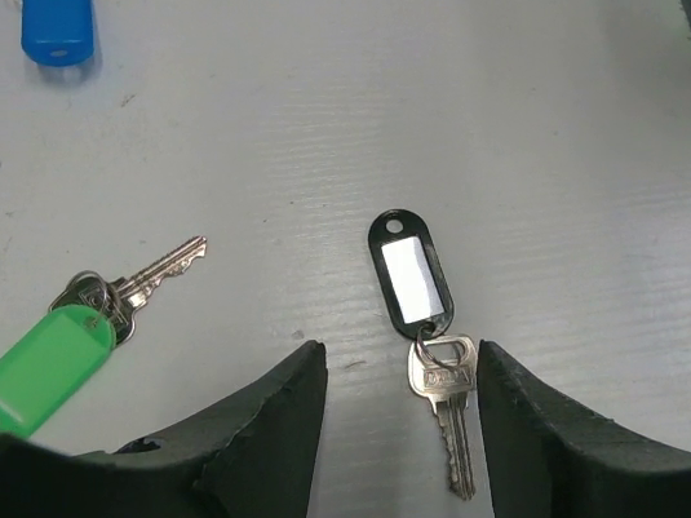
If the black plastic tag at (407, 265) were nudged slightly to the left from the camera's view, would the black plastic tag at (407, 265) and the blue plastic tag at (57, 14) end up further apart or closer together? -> closer together
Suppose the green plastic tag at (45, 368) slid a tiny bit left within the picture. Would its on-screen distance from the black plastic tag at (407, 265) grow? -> yes
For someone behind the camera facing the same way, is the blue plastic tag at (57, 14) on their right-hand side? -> no
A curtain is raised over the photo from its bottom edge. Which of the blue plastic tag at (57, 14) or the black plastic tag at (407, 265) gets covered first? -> the black plastic tag
